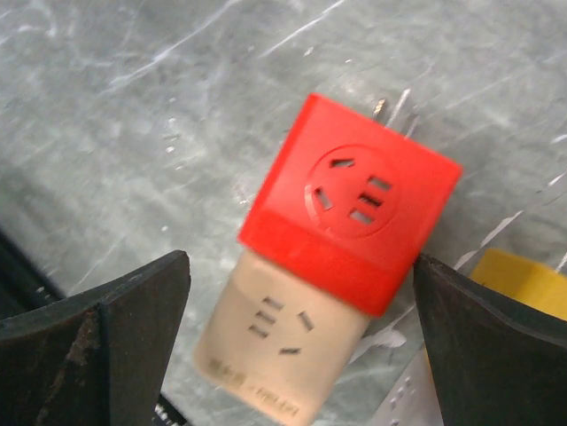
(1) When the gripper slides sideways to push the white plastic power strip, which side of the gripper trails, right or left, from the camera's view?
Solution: Left.
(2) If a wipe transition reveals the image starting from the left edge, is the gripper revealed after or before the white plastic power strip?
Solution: Before.
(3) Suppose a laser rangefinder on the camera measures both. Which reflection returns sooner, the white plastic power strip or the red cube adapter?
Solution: The red cube adapter.
